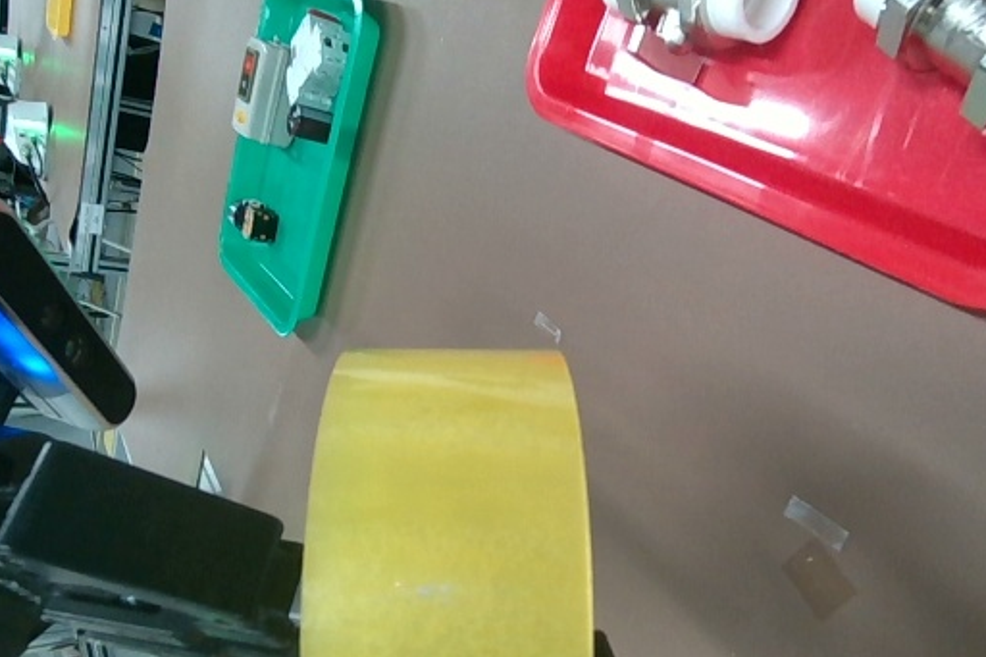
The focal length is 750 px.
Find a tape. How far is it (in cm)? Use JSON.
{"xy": [447, 640], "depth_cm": 12.5}
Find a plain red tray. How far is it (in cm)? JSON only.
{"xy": [844, 145], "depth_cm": 32.5}
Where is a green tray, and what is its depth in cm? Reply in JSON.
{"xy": [297, 182], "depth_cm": 77.2}
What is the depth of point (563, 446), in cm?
13.8
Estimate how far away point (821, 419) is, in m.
0.333
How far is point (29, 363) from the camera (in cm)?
21.9
